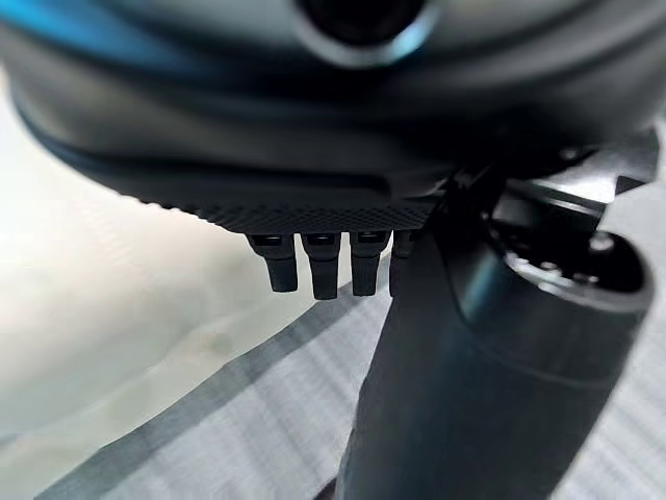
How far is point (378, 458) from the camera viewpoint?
8.8cm

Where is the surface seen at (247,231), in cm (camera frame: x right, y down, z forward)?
(-3.0, -0.9, 9.5)

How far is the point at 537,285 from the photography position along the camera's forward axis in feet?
0.175

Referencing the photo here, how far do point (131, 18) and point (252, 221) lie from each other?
49 millimetres

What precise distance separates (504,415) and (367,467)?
0.050m

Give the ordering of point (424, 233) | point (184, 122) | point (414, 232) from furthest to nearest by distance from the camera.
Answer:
point (414, 232) → point (424, 233) → point (184, 122)

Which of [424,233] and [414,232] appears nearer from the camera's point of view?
[424,233]

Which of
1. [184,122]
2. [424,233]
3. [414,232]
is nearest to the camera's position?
[184,122]

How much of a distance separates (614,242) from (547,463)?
0.047 m

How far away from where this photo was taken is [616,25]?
0.041m

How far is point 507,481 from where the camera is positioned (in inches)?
2.70

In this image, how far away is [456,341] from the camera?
62mm

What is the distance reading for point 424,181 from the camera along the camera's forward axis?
66 millimetres

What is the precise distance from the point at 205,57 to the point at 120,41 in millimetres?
11

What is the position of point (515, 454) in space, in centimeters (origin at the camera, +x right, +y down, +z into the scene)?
(3.5, 4.0, 6.6)

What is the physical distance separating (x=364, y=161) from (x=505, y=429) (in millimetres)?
60

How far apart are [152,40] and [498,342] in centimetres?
7.1

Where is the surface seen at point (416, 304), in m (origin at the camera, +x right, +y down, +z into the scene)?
(0.016, 0.010, 0.072)

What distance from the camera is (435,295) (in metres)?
0.066

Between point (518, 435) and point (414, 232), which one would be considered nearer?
point (518, 435)

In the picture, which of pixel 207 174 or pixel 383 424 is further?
pixel 383 424

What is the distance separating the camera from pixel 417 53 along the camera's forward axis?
0.143 feet

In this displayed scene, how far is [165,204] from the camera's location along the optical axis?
7.3 cm
